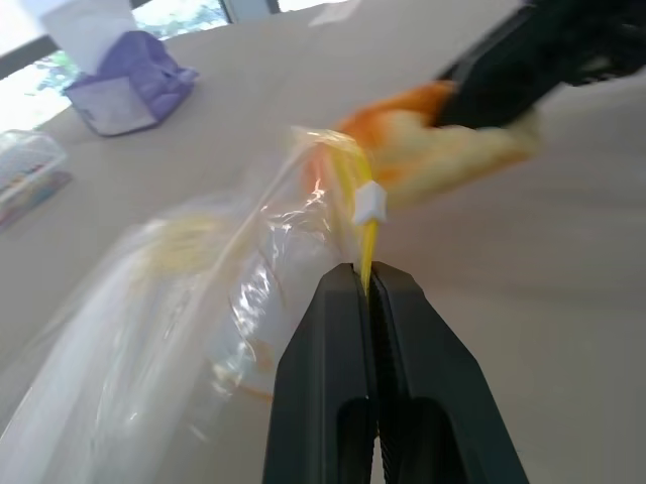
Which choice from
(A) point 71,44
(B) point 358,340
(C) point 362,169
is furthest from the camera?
(A) point 71,44

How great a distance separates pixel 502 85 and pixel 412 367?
0.357 feet

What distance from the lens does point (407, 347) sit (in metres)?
0.065

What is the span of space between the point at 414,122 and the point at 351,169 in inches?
1.16

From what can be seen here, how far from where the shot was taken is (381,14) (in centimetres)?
48.6

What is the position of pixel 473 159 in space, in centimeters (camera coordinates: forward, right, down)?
(13.1, 5.0, -2.8)

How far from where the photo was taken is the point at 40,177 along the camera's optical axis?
383mm

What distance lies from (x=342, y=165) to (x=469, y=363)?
76mm

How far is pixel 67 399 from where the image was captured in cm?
19.1

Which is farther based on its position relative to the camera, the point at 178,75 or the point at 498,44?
the point at 178,75

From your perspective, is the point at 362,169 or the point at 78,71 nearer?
the point at 362,169

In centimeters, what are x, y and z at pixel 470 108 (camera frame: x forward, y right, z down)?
(13.5, 5.1, -4.7)

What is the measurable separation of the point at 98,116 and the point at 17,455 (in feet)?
1.221

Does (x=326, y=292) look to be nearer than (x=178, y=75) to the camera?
Yes

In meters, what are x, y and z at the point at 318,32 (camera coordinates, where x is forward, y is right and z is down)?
(0.506, -0.004, -0.273)

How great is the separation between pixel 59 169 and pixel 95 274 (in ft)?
0.676

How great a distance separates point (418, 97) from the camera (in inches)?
5.62

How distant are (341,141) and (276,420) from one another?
0.093 meters

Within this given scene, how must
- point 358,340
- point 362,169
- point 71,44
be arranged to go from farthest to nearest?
point 71,44 → point 362,169 → point 358,340

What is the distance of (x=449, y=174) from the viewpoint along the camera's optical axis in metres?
0.129

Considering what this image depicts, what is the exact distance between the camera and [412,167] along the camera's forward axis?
0.416 feet

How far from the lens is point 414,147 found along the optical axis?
0.127 meters

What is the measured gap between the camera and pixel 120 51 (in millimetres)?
419
